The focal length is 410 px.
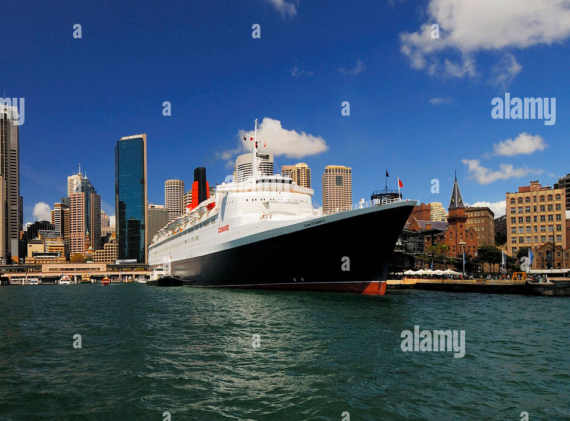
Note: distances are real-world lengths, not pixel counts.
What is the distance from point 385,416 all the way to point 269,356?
22.0 feet

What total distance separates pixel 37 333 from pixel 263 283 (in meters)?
25.6

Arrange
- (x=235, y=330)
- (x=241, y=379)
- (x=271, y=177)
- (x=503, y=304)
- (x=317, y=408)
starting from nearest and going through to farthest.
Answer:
1. (x=317, y=408)
2. (x=241, y=379)
3. (x=235, y=330)
4. (x=503, y=304)
5. (x=271, y=177)

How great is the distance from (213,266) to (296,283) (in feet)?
52.8

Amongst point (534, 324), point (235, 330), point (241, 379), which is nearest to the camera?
point (241, 379)

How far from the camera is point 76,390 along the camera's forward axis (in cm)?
1186

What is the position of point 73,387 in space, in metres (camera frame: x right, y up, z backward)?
(-6.61, -5.54, -12.13)

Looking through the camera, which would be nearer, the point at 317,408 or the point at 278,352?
the point at 317,408

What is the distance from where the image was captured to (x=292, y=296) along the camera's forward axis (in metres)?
37.7

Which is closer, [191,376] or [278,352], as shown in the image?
[191,376]

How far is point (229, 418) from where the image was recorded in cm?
995

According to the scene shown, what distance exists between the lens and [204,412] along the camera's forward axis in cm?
1026

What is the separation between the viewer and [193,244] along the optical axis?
64.2m

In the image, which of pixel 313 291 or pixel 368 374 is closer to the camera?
pixel 368 374

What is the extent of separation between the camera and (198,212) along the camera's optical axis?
66.8m

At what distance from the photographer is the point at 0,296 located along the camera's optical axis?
2471 inches

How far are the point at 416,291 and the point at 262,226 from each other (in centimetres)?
3052

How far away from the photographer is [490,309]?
118 feet

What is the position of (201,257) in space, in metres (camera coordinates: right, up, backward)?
(-12.11, -6.83, -57.81)

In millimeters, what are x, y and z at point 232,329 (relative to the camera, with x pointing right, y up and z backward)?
(-2951, -6668, -22413)

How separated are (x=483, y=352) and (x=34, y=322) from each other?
28.0 metres

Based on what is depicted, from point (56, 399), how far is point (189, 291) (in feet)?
149

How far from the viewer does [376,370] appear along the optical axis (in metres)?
14.4
